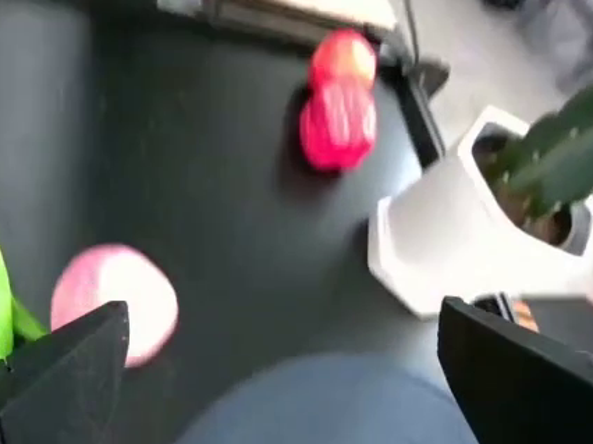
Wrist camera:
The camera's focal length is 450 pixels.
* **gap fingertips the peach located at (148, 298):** 17.8 cm
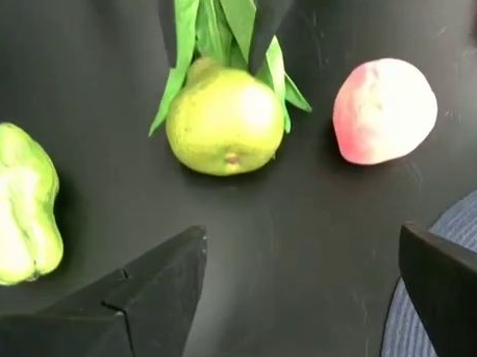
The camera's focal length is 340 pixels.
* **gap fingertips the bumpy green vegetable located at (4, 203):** 18.5 cm
